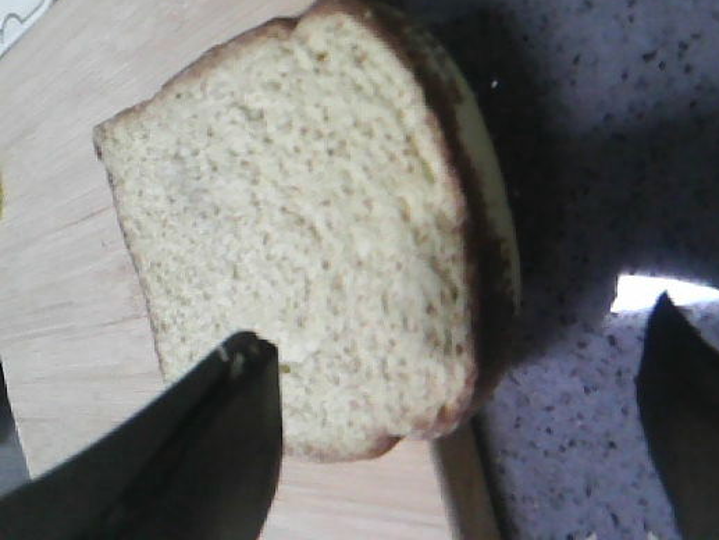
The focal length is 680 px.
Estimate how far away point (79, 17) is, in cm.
26.8
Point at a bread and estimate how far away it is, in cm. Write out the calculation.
Position in the image: (299, 220)
Opposite edges: (258, 27), (385, 452)
Size in the image = √((385 - 258)² + (452 - 27)²) = 444 px
True size ≈ 11.0 cm
Distance = focal length × true size / size in the image = 680 × 11.0 / 444 = 16.8 cm
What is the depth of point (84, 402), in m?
0.320
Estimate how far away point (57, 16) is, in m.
0.279
